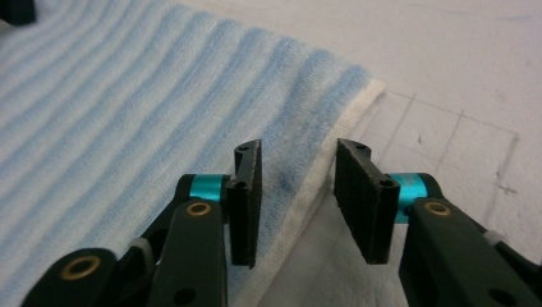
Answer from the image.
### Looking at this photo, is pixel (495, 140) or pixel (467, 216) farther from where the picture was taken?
pixel (495, 140)

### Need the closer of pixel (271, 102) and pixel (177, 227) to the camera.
pixel (177, 227)

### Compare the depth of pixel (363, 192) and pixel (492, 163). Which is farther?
pixel (492, 163)

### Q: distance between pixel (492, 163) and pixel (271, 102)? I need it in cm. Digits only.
9.1

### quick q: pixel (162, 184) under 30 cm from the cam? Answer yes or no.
Yes

